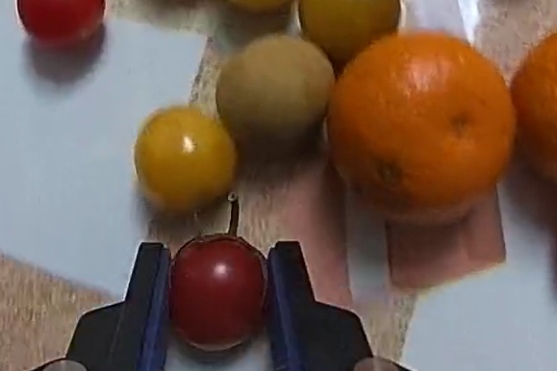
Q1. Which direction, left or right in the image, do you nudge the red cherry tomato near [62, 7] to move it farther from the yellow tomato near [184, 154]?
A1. left

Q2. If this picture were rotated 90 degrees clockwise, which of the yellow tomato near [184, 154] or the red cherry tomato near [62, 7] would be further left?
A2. the yellow tomato

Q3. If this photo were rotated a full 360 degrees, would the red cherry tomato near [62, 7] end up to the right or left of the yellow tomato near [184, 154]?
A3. left

